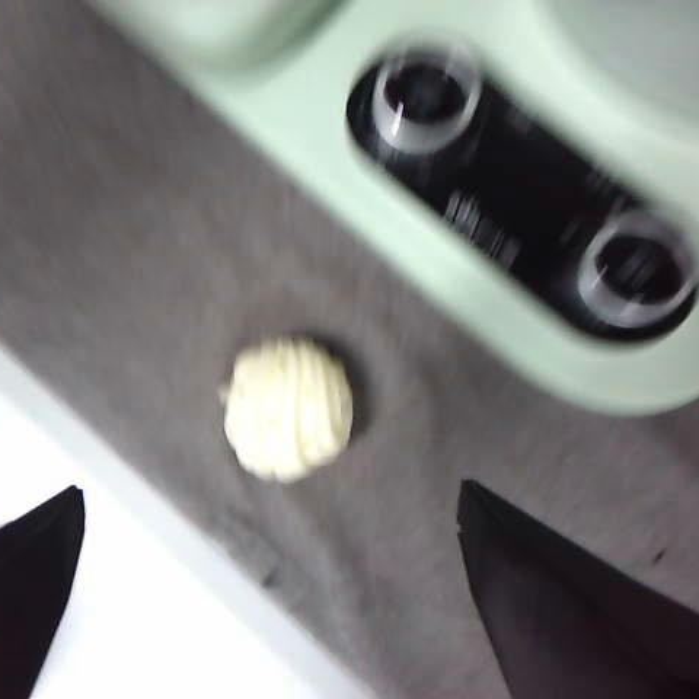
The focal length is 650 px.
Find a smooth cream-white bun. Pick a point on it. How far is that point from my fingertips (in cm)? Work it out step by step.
Where the fingertips would meet: pixel (276, 505), depth ≈ 12.3 cm
Smooth cream-white bun: pixel (290, 399), depth ≈ 25.6 cm
Ahead = object depth - fingertip depth = 25.6 - 12.3 = 13.3 cm
Right of the fingertips ≈ 0.7 cm
Down from the fingertips ≈ -0.9 cm
Total distance = √(ahead² + right² + down²) = √(13.3² + 0.7² + (-0.9)²) = 13.3 cm
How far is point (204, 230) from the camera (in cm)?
29.1
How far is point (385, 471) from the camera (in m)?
0.282
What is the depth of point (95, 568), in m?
0.301
